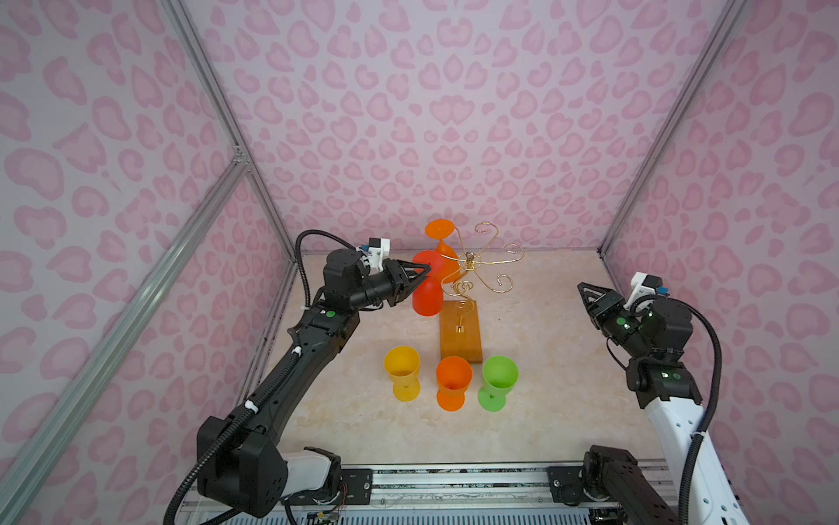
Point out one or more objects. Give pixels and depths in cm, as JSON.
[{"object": "yellow wine glass", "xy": [402, 363], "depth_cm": 83.3}, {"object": "gold wire glass rack", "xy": [471, 260], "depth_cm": 76.5}]
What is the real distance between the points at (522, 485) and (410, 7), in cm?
111.5
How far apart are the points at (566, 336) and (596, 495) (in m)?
0.420
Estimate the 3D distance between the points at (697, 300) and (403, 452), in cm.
84.4
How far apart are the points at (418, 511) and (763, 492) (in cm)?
72.6
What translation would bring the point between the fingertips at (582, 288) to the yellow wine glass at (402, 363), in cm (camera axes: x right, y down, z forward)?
-41.2, 19.4, 10.1
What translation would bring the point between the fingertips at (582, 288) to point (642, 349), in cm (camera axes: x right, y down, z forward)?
3.4, 10.5, -15.3
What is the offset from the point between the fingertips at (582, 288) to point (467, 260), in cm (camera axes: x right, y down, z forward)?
-25.4, -6.3, 3.3
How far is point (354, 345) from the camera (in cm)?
98.4
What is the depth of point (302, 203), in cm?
109.8
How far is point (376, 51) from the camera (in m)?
0.784
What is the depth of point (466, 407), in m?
0.867
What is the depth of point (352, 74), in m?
0.819
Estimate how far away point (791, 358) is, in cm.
63.6
